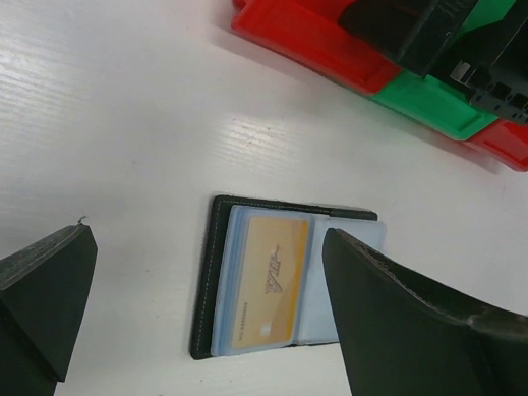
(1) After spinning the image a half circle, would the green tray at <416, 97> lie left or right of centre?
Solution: Left.
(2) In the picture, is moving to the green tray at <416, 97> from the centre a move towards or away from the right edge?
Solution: Towards.
